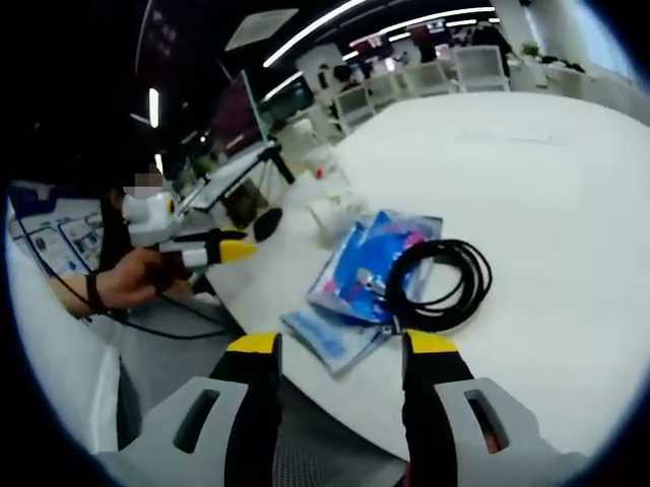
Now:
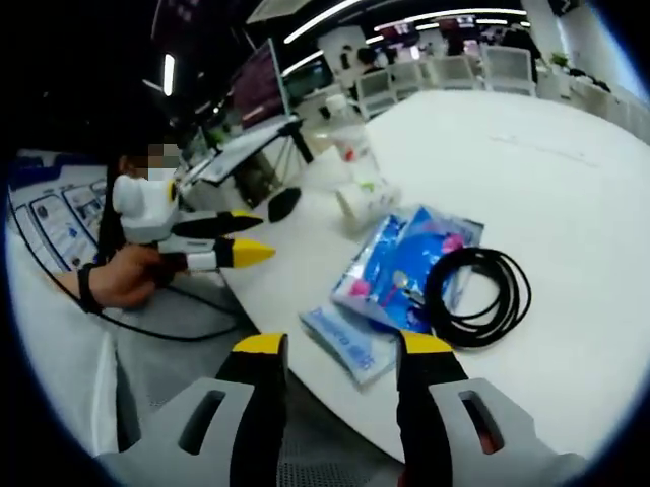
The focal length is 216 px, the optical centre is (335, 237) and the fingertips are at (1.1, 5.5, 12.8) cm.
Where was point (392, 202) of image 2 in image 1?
[359, 211]
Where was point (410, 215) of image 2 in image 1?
[372, 219]
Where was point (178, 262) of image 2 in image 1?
[175, 264]
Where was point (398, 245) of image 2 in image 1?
[361, 246]
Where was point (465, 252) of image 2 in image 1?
[426, 245]
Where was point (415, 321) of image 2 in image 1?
[381, 311]
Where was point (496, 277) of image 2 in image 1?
[458, 264]
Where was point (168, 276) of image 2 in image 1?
[166, 283]
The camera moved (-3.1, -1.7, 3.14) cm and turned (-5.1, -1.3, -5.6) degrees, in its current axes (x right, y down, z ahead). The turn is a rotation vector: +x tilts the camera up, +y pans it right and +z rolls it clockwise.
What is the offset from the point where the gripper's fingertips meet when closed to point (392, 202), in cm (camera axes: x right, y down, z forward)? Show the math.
Match in image 1: (359, 211)
Lens distortion: too large to triangulate
Depth by eye: about 29.7 cm
Right of the camera: about 8.1 cm
Down from the camera: about -4.9 cm
Offset = (right, down, depth) - fingertips = (8.1, -4.9, 29.7) - (1.1, 5.5, 12.8) = (7.0, -10.4, 16.9) cm
Between the fingers? no
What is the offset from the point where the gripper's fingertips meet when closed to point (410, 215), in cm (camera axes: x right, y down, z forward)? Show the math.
Match in image 1: (372, 219)
Lens distortion: too large to triangulate
Depth by eye: about 24.8 cm
Right of the camera: about 9.0 cm
Down from the camera: about -2.7 cm
Offset = (right, down, depth) - fingertips = (9.0, -2.7, 24.8) - (1.1, 5.5, 12.8) = (7.9, -8.2, 12.0) cm
Between the fingers? no
